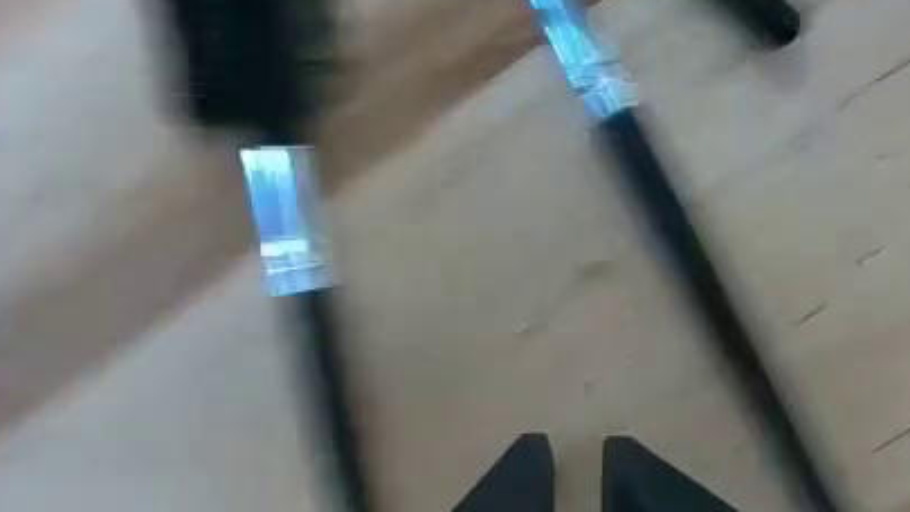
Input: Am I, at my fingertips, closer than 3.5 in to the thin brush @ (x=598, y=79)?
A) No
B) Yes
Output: B)
